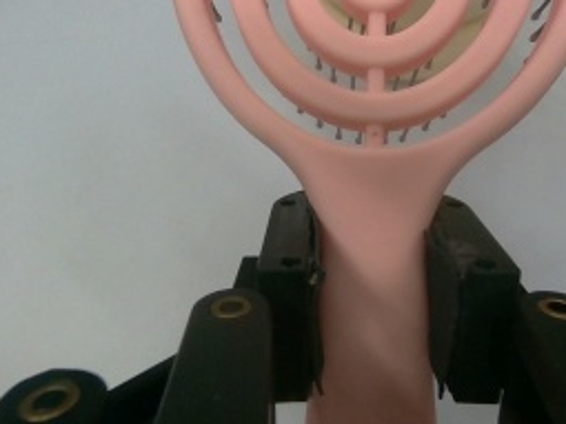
**depth from camera for pixel (509,276)
Report lengths in centimetres. Round it. Leave out the unit.**
7

**Pixel (409,209) is how far from the camera in centimetres? Round it. Leave out the unit.**
7

**What is the depth value of pixel (163,14) in centimetres? Round it. Leave out the unit.**
27

